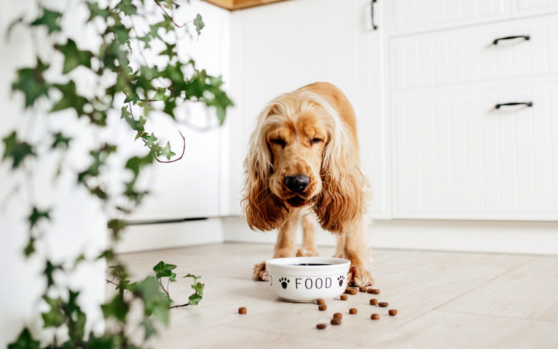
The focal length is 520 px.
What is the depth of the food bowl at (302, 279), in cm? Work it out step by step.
Opposite edges: (268, 278), (347, 278)
Actual size ≈ 20.9 cm
Size in the image = 347 - 268 = 79 px
Distance = focal length · actual size / size in the image = 520 · 20.9 / 79 = 137.6 cm
